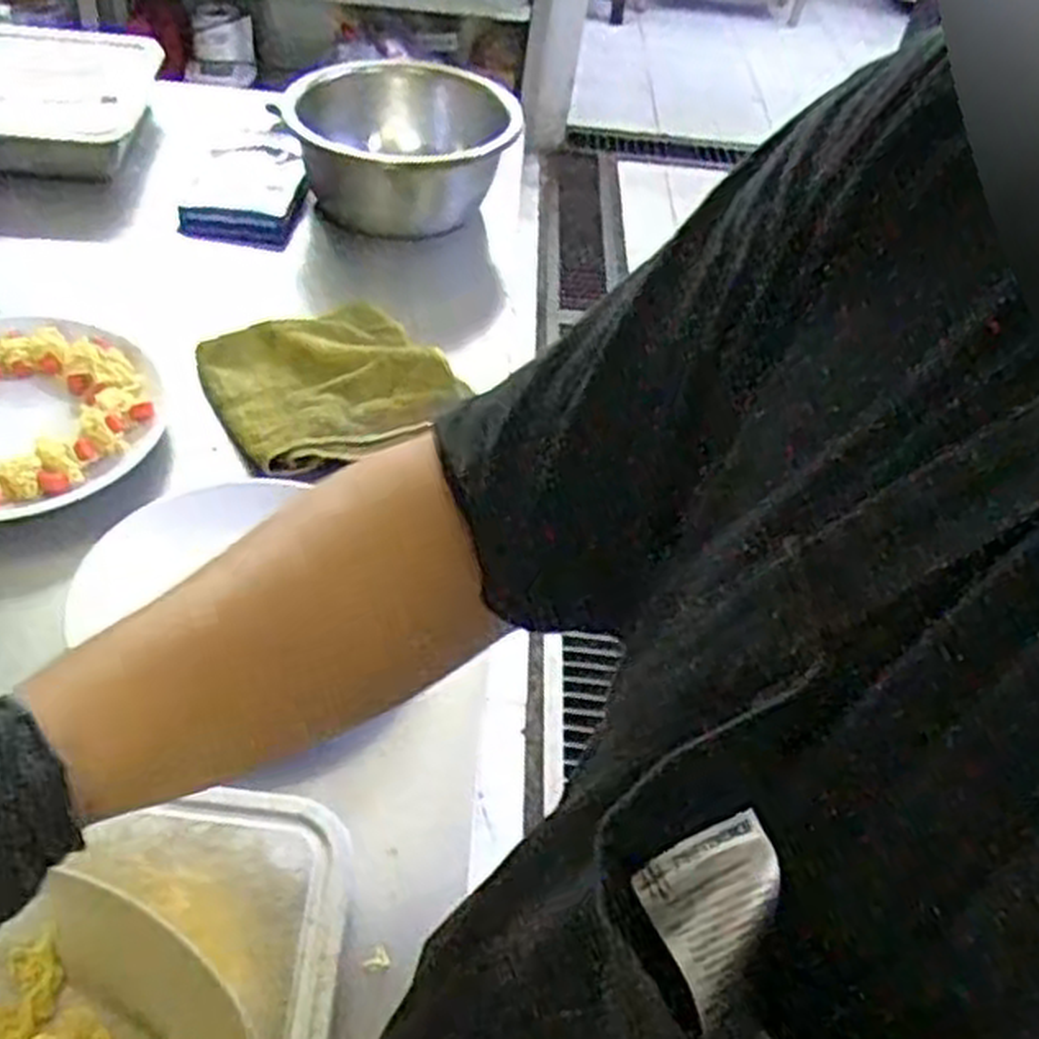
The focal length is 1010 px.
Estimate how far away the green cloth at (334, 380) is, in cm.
87.5
